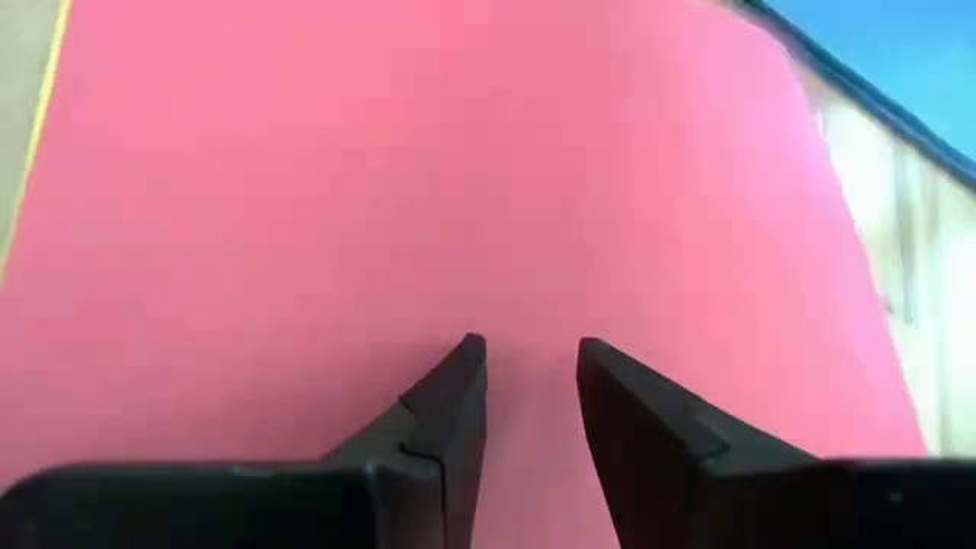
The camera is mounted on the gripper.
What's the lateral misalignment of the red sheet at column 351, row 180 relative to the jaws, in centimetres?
For the red sheet at column 351, row 180: 4.0 centimetres left.
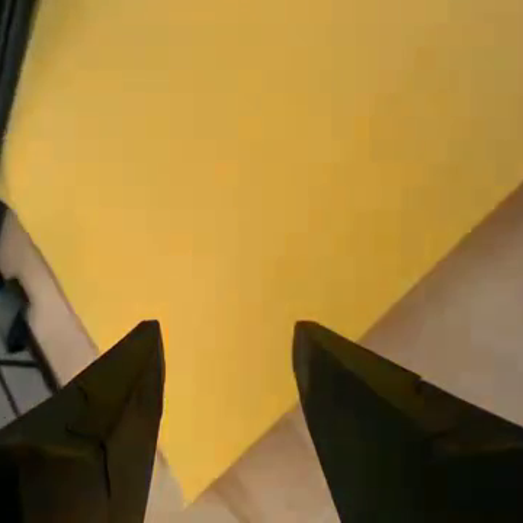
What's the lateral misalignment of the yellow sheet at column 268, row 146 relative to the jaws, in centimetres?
For the yellow sheet at column 268, row 146: 1.4 centimetres right.
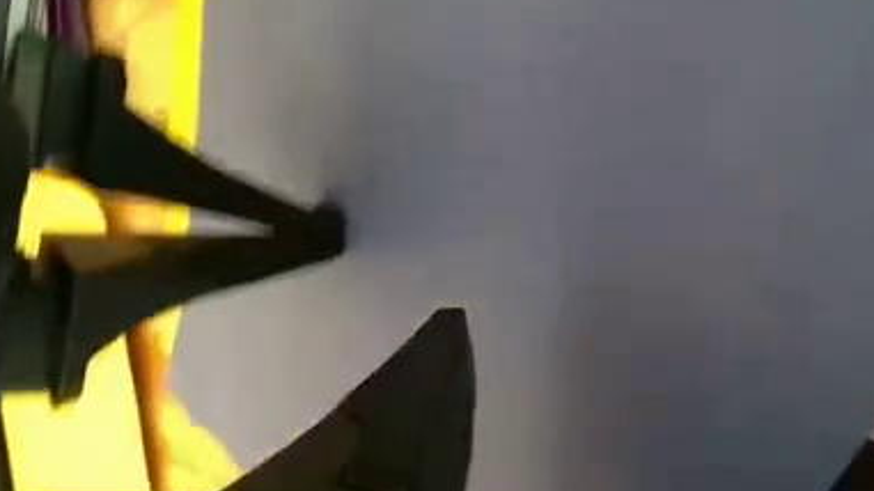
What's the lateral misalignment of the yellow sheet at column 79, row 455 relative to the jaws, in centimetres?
For the yellow sheet at column 79, row 455: 22.0 centimetres left.
